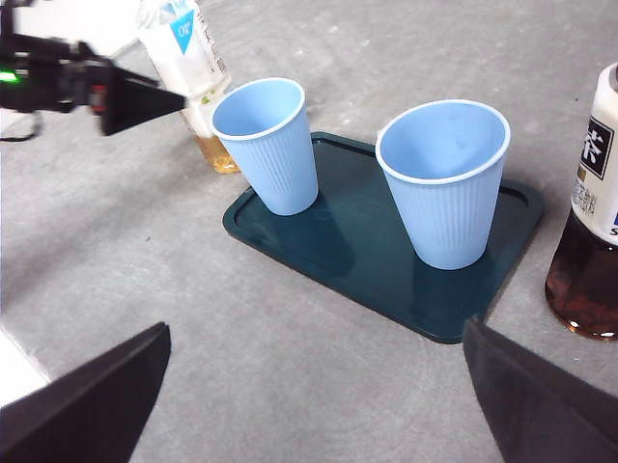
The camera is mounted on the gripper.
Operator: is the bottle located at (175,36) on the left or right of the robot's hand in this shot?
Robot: Left.
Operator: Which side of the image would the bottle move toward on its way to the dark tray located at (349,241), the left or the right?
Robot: Right.
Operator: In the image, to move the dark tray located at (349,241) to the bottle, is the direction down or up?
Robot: Up.
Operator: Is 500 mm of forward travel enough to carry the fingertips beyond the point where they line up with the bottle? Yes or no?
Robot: Yes.
